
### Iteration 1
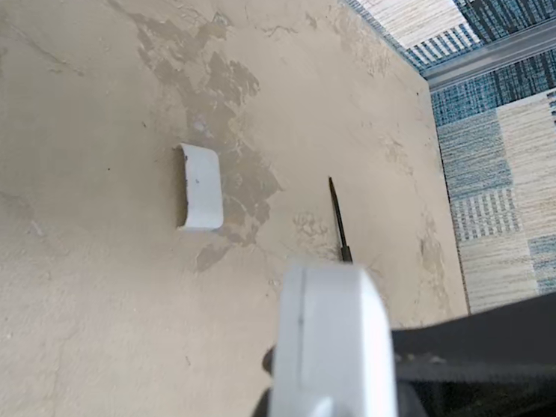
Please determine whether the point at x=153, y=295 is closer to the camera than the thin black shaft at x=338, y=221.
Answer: Yes
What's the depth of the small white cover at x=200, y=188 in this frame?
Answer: Close to 35.1cm.
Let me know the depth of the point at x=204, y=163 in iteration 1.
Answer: Its depth is about 36.0cm.

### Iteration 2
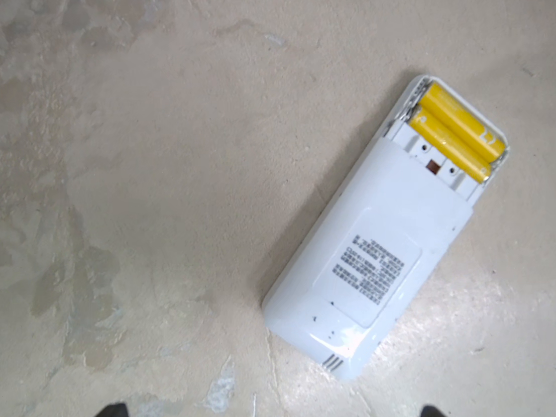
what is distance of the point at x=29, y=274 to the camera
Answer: Looks like 15.8cm.
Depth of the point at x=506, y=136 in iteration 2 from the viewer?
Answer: Roughly 16.5cm from the viewpoint.

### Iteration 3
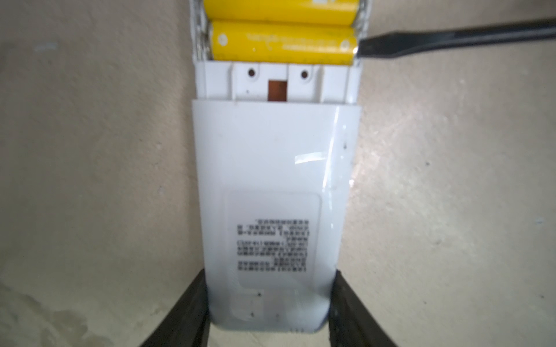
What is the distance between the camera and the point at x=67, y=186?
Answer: Looks like 8.1cm.

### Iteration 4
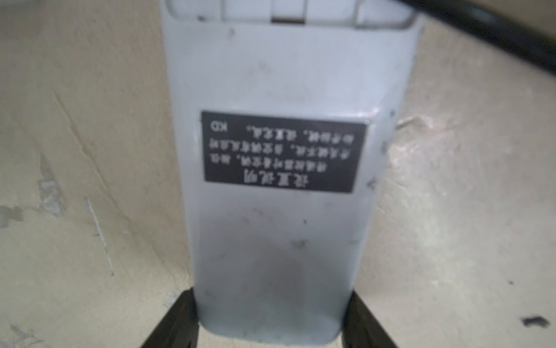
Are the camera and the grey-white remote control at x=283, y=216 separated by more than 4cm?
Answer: Yes
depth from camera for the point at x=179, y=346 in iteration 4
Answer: I'd estimate 7.7cm.
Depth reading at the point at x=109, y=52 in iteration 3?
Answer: Looks like 6.7cm.
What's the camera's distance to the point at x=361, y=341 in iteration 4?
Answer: Roughly 7.6cm.
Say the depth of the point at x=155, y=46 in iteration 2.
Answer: 15.5cm from the camera.
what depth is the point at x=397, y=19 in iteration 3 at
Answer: The depth is 6.3cm.
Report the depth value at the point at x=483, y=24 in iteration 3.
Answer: About 6.3cm from the camera.
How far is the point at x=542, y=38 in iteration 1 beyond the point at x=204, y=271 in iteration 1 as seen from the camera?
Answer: Close to 40.9cm.
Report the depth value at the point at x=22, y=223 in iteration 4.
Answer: It's 10.8cm away.
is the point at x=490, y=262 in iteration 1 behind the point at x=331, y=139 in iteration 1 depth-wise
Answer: Yes
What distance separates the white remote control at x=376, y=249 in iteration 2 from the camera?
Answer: 14.8cm, roughly.
